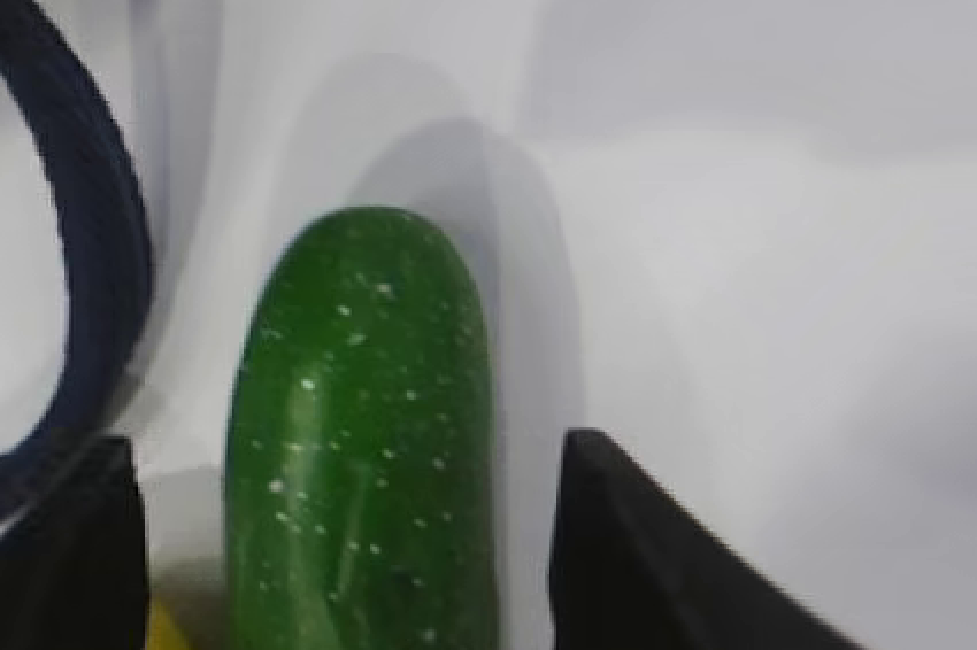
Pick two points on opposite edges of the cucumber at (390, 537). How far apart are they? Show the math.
Physical size ≈ 4.1 cm
Opposite edges: (226, 539), (493, 536)
Apparent size = √((493 - 226)² + (539 - 536)²) = 267 px
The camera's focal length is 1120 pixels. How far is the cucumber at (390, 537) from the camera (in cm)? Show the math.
Depth = focal length × physical size / apparent size = 1120 × 4.1 / 267 = 17.2 cm
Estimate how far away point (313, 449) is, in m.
0.163
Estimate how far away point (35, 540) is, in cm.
9.6
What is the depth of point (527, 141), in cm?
20.0
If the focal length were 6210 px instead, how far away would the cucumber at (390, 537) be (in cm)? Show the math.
Depth = focal length × physical size / apparent size = 6210 × 4.1 / 267 = 95.4 cm
